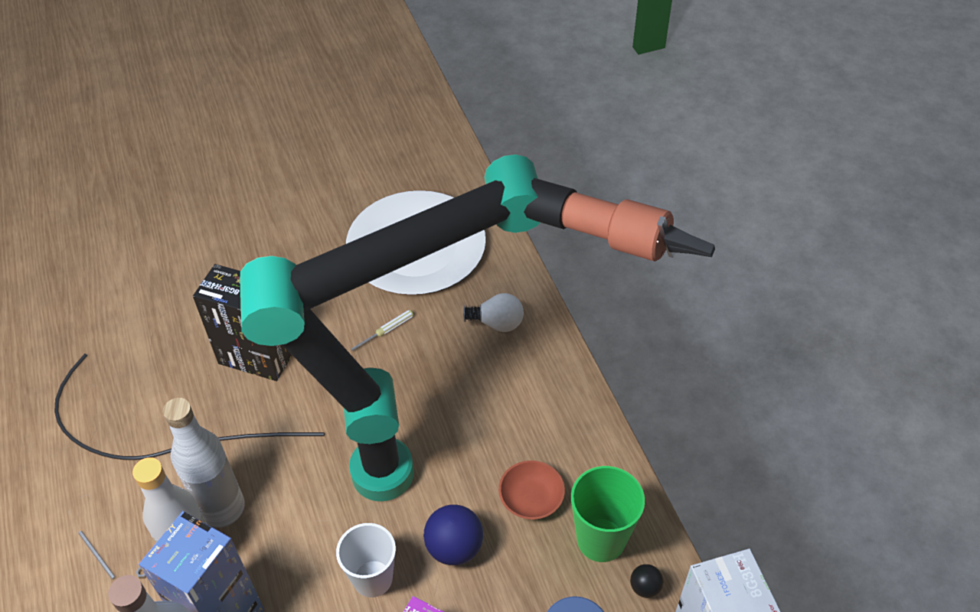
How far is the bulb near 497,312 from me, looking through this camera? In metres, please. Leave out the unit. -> 1.46
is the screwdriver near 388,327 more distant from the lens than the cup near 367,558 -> yes
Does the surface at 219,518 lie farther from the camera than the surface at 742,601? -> yes
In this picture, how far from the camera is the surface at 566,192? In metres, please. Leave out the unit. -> 1.16
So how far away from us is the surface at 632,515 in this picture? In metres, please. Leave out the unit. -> 1.24
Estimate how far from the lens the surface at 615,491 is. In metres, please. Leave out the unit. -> 1.26
